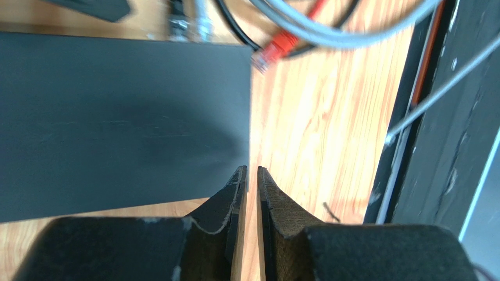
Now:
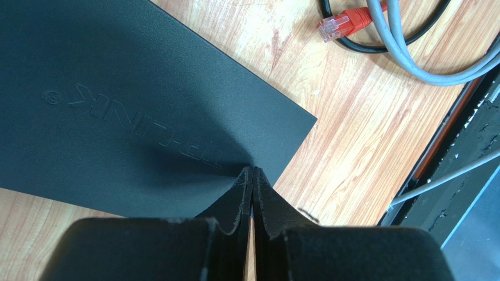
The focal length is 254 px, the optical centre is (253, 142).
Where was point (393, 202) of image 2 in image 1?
[392, 130]
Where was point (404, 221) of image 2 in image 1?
[414, 156]
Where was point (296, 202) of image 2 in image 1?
[262, 154]
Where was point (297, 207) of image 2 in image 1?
[265, 158]
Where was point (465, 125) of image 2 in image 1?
[451, 22]
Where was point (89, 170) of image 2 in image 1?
[4, 147]
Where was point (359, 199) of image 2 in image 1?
[340, 137]
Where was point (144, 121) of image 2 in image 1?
[37, 91]
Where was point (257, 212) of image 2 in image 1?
on the gripper
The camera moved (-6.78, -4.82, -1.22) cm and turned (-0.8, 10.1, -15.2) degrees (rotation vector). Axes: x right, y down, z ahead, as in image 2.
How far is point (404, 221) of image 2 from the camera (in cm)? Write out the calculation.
Same point in image 1: (414, 156)
Lens distortion: small
Without the rotation = (414, 156) rotated by (0.8, -10.1, 15.2) degrees = (350, 184)
Shift in x = 350 - 404 = -54 px
Pixels from centre = 350 - 253 = 97 px
Depth = (focal length * move right - pixels from centre * move ahead) / shift = (254 * (-6.78) - 97 * (-1.22)) / (-54) = (-1722.12 - (-118.34)) / (-54) = -1603.78 / (-54) = 29.7 cm
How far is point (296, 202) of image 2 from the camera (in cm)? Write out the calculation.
Same point in image 1: (262, 154)
Lens distortion: small
Without the rotation = (262, 154) rotated by (0.8, -10.1, 15.2) degrees = (214, 147)
Shift in x = 214 - 296 = -82 px
Pixels from centre = 214 - 253 = -39 px
Depth = (focal length * move right - pixels from centre * move ahead) / shift = (254 * (-6.78) - (-39) * (-1.22)) / (-82) = (-1722.12 - 47.58) / (-82) = -1769.7 / (-82) = 21.6 cm
